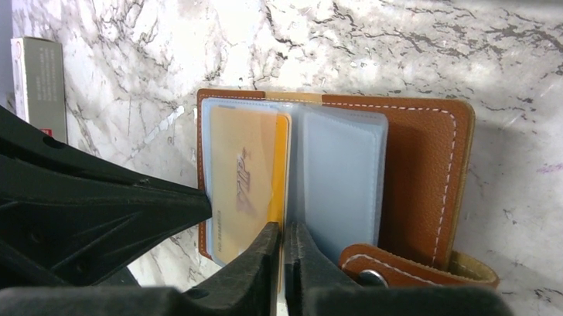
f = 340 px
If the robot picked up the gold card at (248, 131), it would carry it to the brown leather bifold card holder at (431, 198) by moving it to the right in the frame.
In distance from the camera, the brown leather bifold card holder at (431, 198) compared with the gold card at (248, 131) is closer.
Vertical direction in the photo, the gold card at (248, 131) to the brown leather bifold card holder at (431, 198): down.
